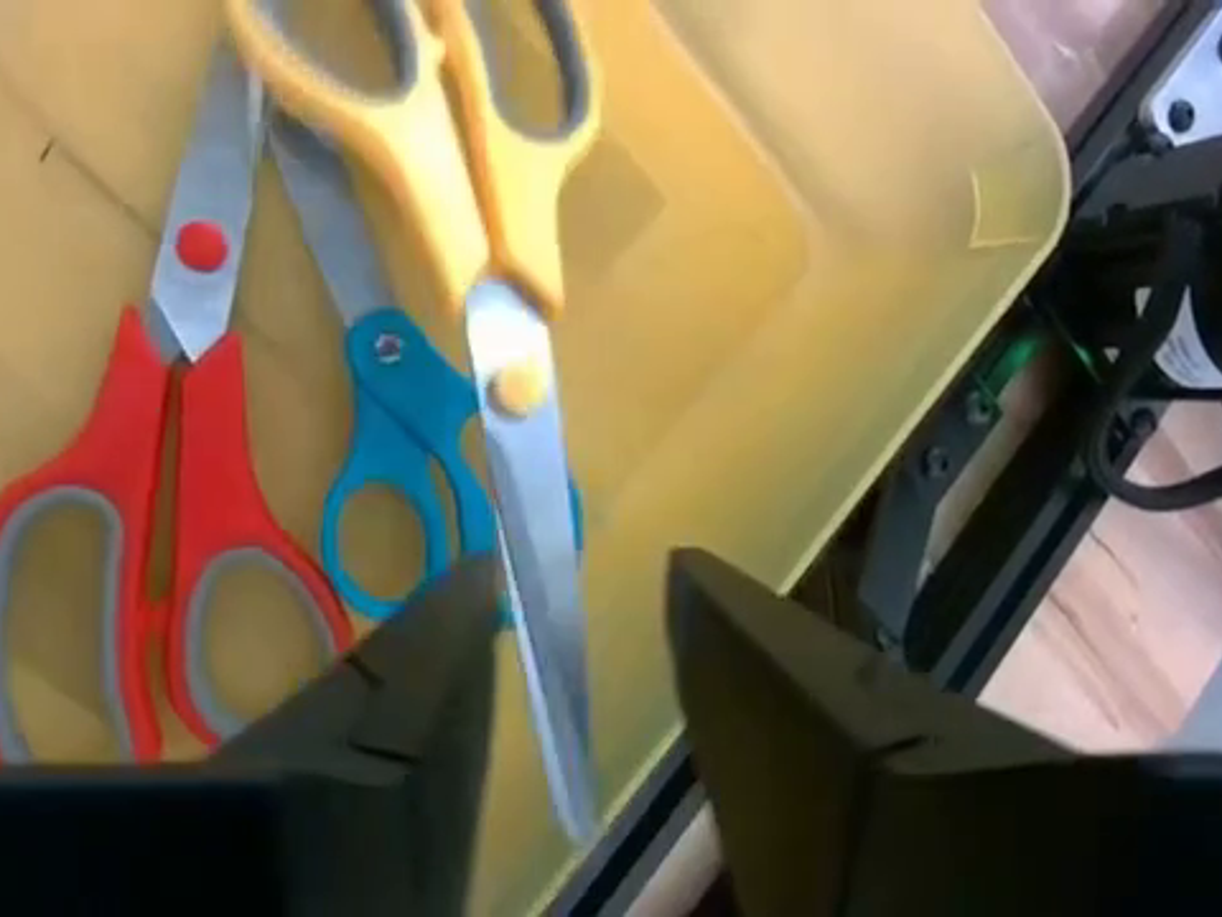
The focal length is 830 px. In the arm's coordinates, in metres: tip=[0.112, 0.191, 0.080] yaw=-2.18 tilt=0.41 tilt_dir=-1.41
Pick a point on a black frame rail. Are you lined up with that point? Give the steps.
Black frame rail: pixel (991, 551)
Where the gripper would land: (461, 508)
Gap right in the picture ≈ 0.164 m
Gap up in the picture ≈ -0.021 m
Picture right, in the arm's axes = (cos(yaw), sin(yaw)) = (cos(-2.18), sin(-2.18)) = (-0.572, -0.820)
Picture up, in the arm's axes = (-sin(yaw), cos(yaw)) = (0.820, -0.572)
Move = gap right × picture right + gap up × picture up = 0.164 × (-0.572, -0.820) + (-0.021) × (0.820, -0.572) = (-0.111, -0.122) m
Target = tip + move = (0.112, 0.191) + (-0.111, -0.122) = (0.001, 0.069) m
Length of the move = √((-0.111)² + (-0.122)²) = 0.165 m
Lined up (within 0.02 m)? 0.165 ≥ 0.02, so no
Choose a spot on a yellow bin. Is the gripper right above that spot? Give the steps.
Yellow bin: pixel (833, 329)
Where the gripper would land: (461, 508)
Gap right in the picture ≈ 0.105 m
Gap up in the picture ≈ 0.044 m
Picture right, in the arm's axes = (cos(yaw), sin(yaw)) = (cos(-2.18), sin(-2.18)) = (-0.572, -0.820)
Picture up, in the arm's axes = (-sin(yaw), cos(yaw)) = (0.820, -0.572)
Move = gap right × picture right + gap up × picture up = 0.105 × (-0.572, -0.820) + 0.044 × (0.820, -0.572) = (-0.024, -0.111) m
Target = tip + move = (0.112, 0.191) + (-0.024, -0.111) = (0.088, 0.080) m
Length of the move = √((-0.024)² + (-0.111)²) = 0.114 m
Lined up (within 0.02 m)? 0.114 ≥ 0.02, so no
